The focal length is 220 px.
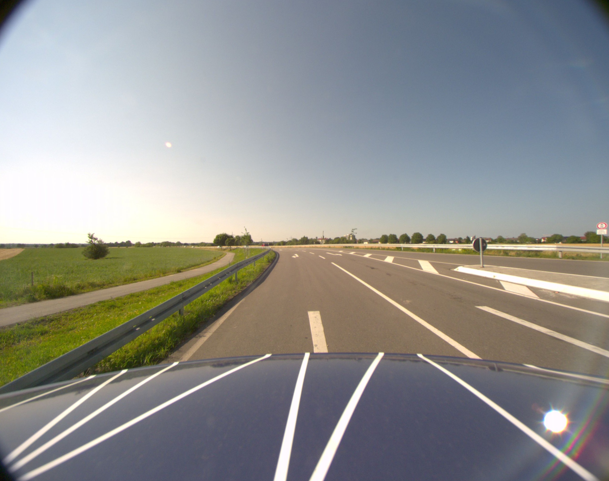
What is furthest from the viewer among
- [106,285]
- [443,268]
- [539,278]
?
[106,285]

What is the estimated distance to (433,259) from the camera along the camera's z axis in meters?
14.7

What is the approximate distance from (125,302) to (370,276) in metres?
10.6

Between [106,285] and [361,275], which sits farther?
[106,285]

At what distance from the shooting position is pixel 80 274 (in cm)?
1976

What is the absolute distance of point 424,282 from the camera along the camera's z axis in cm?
787

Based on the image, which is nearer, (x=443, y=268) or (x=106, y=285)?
(x=443, y=268)

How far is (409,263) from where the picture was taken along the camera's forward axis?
13085 mm

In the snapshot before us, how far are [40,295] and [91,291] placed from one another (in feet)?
6.84

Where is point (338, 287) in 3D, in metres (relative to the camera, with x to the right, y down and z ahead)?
(1.17, 1.62, 7.51)

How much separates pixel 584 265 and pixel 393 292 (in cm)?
1098

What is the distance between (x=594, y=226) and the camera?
62.0ft

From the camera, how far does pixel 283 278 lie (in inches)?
387

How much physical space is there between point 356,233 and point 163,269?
114 feet

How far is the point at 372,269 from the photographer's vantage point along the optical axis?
11.4 m

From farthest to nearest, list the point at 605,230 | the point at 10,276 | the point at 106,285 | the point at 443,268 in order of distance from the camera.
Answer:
the point at 10,276
the point at 605,230
the point at 106,285
the point at 443,268

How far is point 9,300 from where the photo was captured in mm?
10070

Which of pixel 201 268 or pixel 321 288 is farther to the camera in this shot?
pixel 201 268

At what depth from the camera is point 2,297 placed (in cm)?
1023

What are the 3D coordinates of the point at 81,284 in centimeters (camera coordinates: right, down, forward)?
(-1303, 255, 1297)

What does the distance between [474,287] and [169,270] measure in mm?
25303

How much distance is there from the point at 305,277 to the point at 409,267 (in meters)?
5.76

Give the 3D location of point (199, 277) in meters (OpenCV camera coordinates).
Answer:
(-8.62, 3.03, 18.20)
